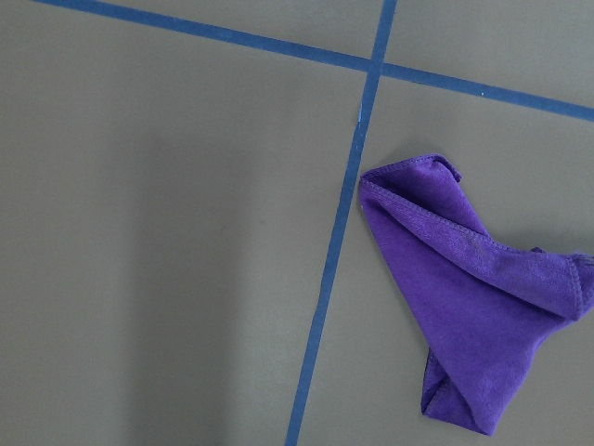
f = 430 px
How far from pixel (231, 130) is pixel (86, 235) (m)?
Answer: 0.146
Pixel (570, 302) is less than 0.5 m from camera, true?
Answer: yes
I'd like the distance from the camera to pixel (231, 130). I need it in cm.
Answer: 34.3
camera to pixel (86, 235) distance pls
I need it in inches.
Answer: 13.8
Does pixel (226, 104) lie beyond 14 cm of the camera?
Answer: yes
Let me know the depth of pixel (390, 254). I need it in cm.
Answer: 33.7
